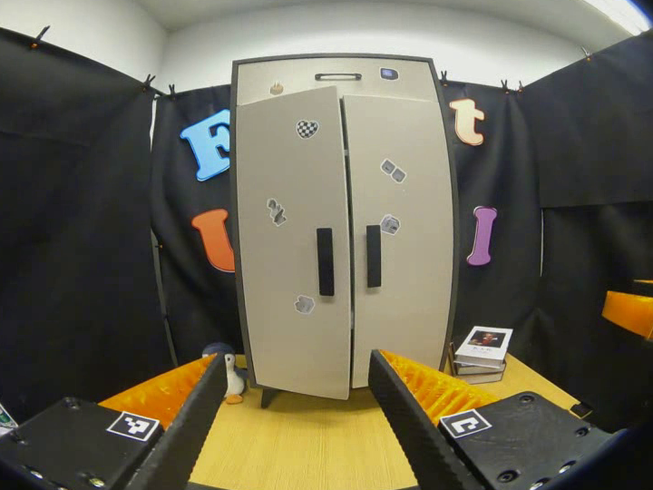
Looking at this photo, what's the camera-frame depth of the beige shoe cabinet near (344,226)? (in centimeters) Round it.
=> 50 centimeters.
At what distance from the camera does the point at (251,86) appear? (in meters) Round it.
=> 0.58 meters.
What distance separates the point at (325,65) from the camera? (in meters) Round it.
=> 0.58 meters.
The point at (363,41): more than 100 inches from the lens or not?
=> No.
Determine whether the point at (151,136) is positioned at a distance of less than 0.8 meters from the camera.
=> No.
